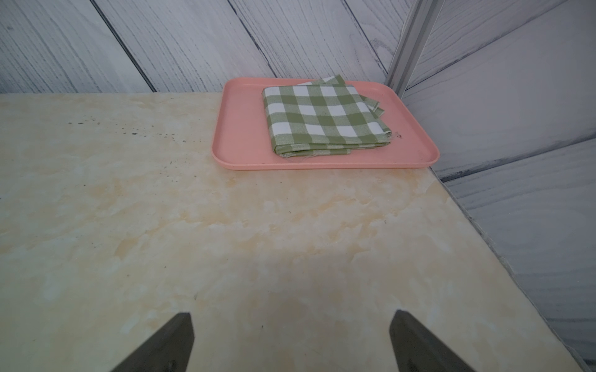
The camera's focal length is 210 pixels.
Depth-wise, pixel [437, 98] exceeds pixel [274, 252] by 17 centimeters.
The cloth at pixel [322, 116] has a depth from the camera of 29 centimeters.
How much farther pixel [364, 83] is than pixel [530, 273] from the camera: 14 centimeters.
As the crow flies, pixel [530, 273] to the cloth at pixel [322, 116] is 28 centimeters.
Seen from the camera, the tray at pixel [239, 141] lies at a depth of 28 centimeters.
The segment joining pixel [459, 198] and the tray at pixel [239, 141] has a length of 32 centimeters.
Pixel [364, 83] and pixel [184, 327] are 40 centimeters apart.
